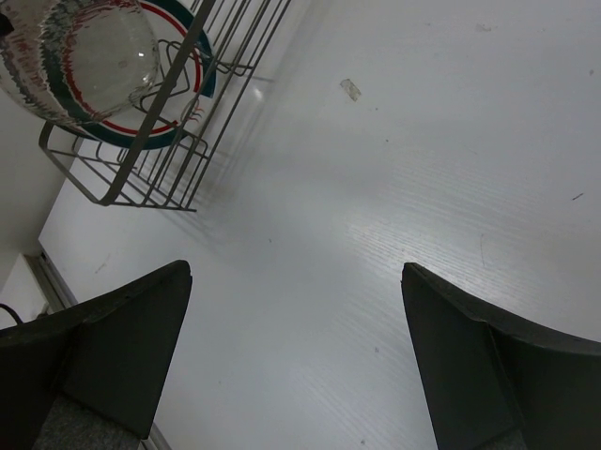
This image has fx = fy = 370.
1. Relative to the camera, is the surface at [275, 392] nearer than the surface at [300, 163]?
yes
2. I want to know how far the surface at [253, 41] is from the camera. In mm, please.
about 449 millimetres
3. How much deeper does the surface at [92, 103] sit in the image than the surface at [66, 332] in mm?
about 326 millimetres
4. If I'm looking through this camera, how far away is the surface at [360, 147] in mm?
about 317 millimetres
